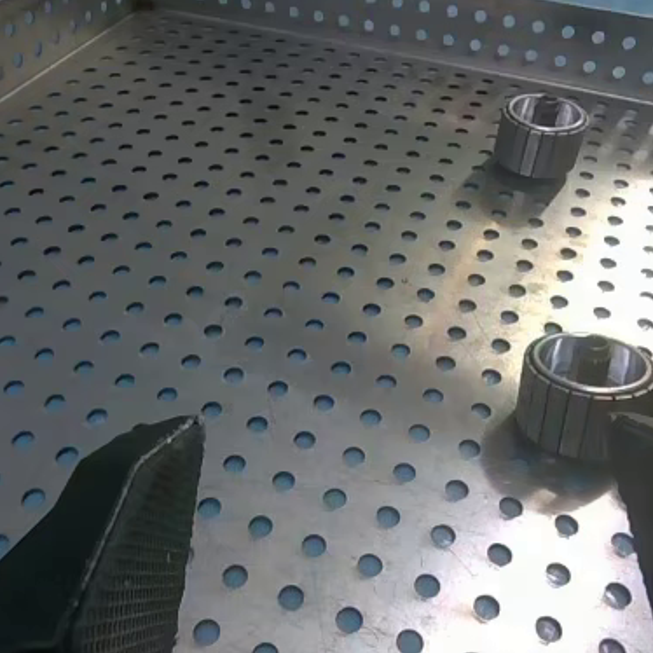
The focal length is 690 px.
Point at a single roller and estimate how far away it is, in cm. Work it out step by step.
Location: (545, 133)
Opposite edges: (498, 127), (581, 148)
Apparent size = √((581 − 498)² + (148 − 127)²) = 86 px
Physical size ≈ 3.5 cm
Distance = focal length × physical size ÷ apparent size = 690 × 3.5 ÷ 86 = 28.1 cm
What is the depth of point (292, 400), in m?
0.206
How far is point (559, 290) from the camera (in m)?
0.246
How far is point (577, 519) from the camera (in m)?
0.181
